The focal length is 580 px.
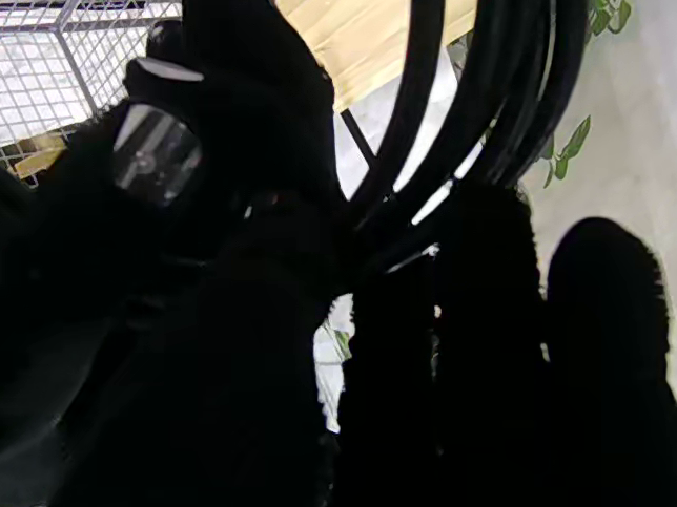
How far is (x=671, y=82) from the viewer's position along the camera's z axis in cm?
57.8

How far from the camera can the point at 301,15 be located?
25.3 centimetres

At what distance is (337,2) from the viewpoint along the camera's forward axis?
26.0 cm

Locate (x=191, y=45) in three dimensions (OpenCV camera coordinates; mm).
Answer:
(-48, -69, 201)

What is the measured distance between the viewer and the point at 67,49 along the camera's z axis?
21.73 inches

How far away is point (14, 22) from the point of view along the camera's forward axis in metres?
0.51

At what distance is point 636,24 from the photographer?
23.58 inches

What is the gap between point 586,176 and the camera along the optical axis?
28.78 inches

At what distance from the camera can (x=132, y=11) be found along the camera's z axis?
22.67 inches

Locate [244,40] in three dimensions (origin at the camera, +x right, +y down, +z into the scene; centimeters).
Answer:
(-3.1, -7.3, 20.5)

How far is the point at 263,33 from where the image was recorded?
0.21 metres
